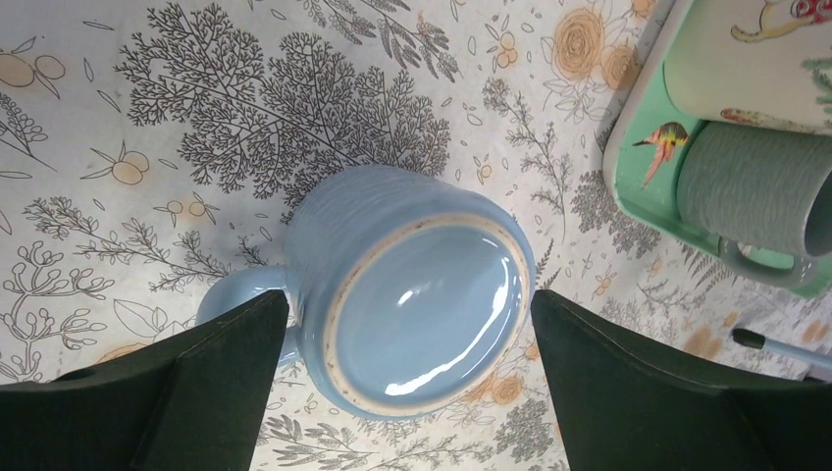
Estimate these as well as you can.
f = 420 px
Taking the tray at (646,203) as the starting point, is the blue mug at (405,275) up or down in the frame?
Down.

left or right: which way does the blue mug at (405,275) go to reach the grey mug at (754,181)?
Right.

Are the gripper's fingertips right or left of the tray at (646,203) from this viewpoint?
Left.

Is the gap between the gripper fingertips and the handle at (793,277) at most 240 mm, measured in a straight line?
No.

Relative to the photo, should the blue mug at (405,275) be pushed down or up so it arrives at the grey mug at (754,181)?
Up.

